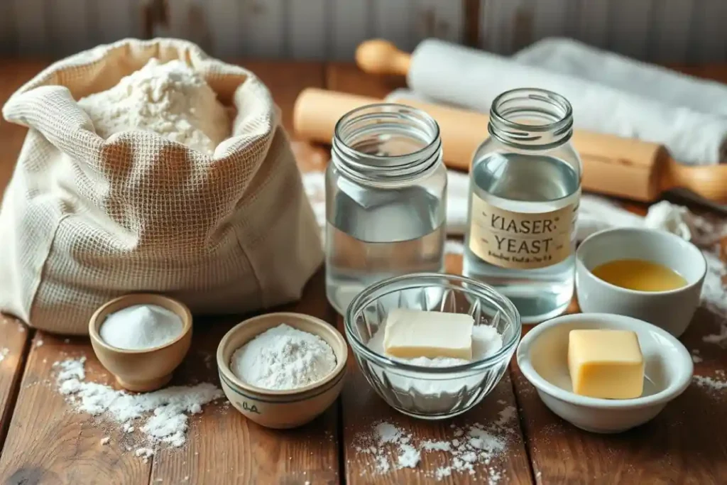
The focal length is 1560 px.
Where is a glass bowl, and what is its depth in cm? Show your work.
Pixel: (423, 379)
Edges: (346, 335), (515, 350)
Size in pixels = √((515 − 346)² + (350 − 335)²) = 170 px
Actual size ≈ 10.2 cm
Depth = focal length × actual size / size in pixels = 1560 × 10.2 / 170 = 93.6 cm
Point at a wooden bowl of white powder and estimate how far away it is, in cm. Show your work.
Pixel: (282, 368)
Edges: (220, 373), (345, 362)
Size in pixels = √((345 − 220)² + (373 − 362)²) = 125 px
Actual size ≈ 7.5 cm
Depth = focal length × actual size / size in pixels = 1560 × 7.5 / 125 = 93.6 cm
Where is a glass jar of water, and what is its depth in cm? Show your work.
Pixel: (526, 204)
Edges: (524, 322), (528, 89)
Size in pixels = √((528 − 524)² + (322 − 89)²) = 233 px
Actual size ≈ 15.3 cm
Depth = focal length × actual size / size in pixels = 1560 × 15.3 / 233 = 102.4 cm
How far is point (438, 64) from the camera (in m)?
1.271
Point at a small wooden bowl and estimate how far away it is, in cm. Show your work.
Pixel: (281, 400)
Edges: (220, 375), (345, 372)
Size in pixels = √((345 − 220)² + (375 − 372)²) = 125 px
Actual size ≈ 7.4 cm
Depth = focal length × actual size / size in pixels = 1560 × 7.4 / 125 = 92.4 cm
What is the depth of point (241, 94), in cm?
104.6
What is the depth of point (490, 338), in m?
0.966
